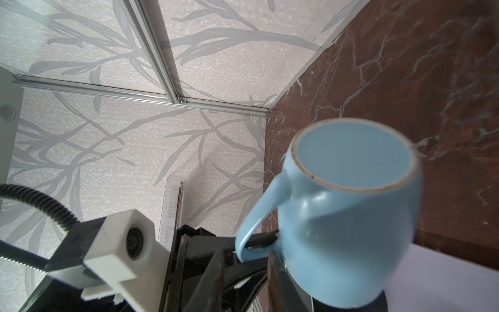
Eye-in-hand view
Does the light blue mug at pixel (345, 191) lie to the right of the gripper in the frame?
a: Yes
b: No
a
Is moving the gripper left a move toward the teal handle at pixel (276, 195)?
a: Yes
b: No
b
